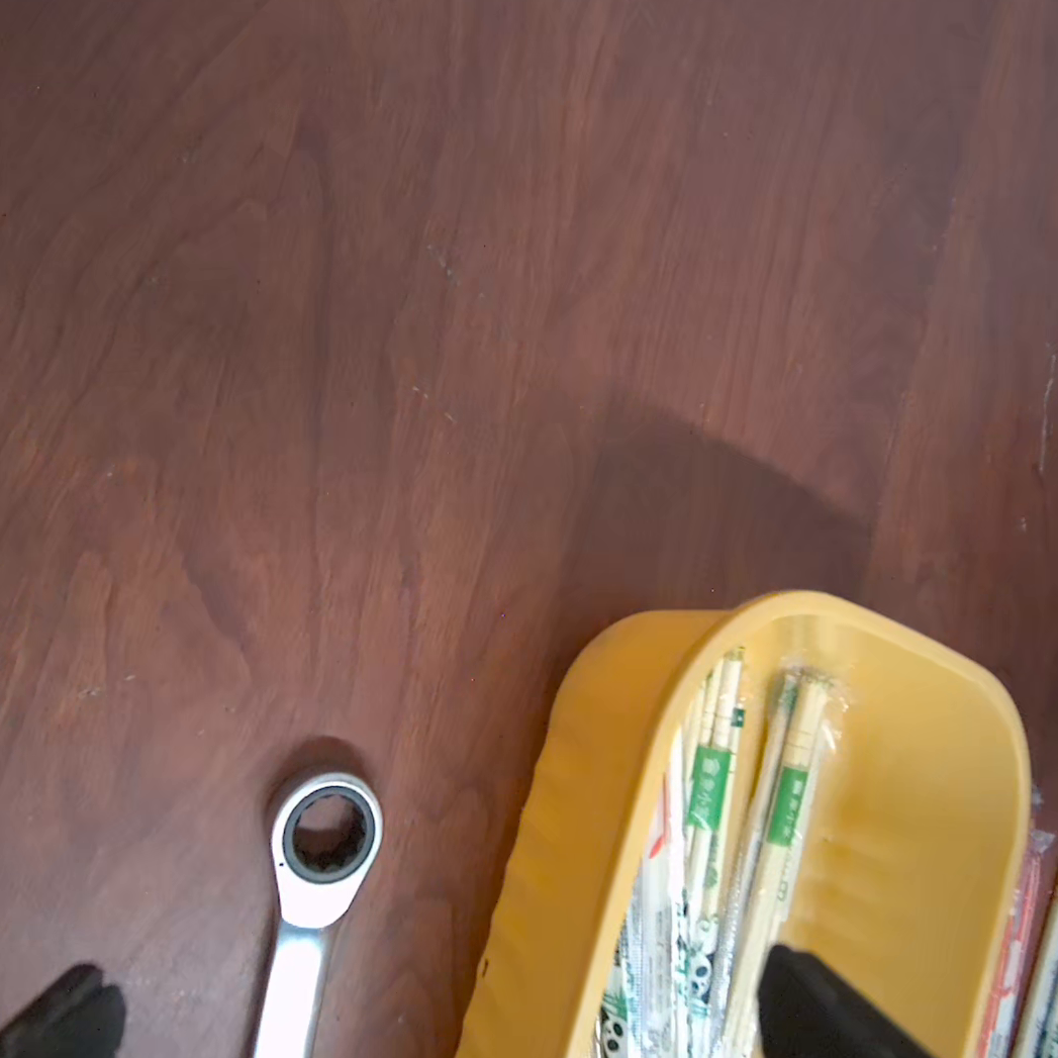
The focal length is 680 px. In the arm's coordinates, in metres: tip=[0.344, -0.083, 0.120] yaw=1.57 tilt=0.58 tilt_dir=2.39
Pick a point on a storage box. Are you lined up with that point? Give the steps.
Storage box: pixel (532, 916)
Where the gripper would land: (299, 754)
Offset right in the picture: about 0.060 m
Offset up in the picture: about -0.046 m
Picture right, in the arm's axes = (cos(yaw), sin(yaw)) = (cos(1.57), sin(1.57)) = (0.001, 1.000)
Picture up, in the arm's axes = (-sin(yaw), cos(yaw)) = (-1.000, 0.001)
Move = offset right * picture right + offset up * picture up = 0.060 * (0.001, 1.000) + (-0.046) * (-1.000, 0.001) = (0.046, 0.060) m
Target = tip + move = (0.344, -0.083) + (0.046, 0.060) = (0.390, -0.023) m
Distance to move = sqrt(0.046^2 + 0.060^2) = 0.076 m
Lined up (within 0.02 m)? 0.076 >= 0.02, so no
